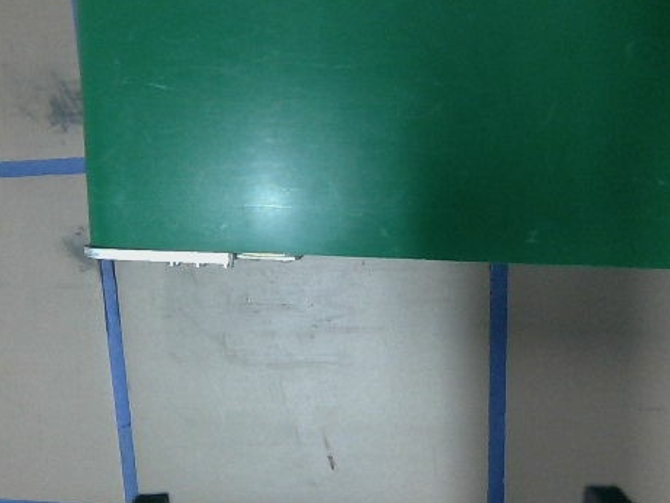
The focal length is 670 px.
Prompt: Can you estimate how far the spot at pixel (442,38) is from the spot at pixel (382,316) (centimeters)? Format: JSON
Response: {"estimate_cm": 17}

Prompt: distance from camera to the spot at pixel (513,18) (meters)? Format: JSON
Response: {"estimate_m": 0.31}

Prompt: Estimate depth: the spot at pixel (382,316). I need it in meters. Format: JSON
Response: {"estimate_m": 0.41}

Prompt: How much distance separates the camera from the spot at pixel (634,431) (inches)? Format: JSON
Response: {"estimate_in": 16}

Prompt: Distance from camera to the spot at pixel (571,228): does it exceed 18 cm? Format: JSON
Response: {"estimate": true}

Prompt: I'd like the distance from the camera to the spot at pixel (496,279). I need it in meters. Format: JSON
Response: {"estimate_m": 0.39}

